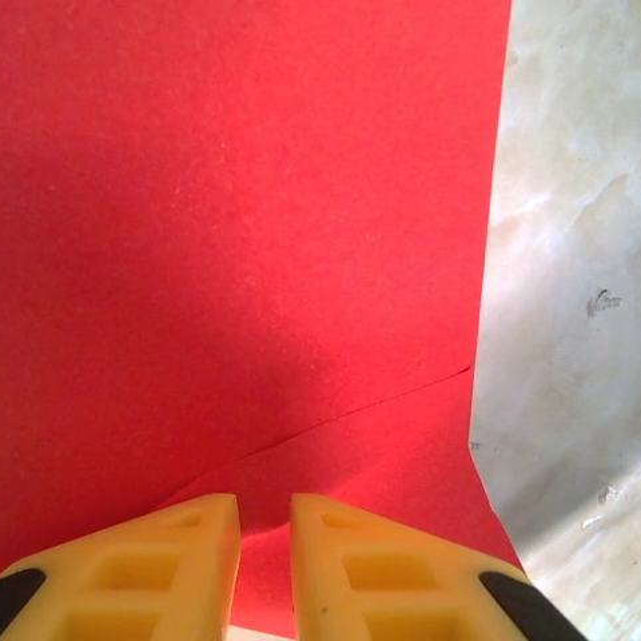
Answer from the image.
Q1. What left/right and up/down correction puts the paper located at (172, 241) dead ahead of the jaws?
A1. left by 0.5 inches, up by 2.0 inches

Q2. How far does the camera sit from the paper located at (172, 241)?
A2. 2.9 inches

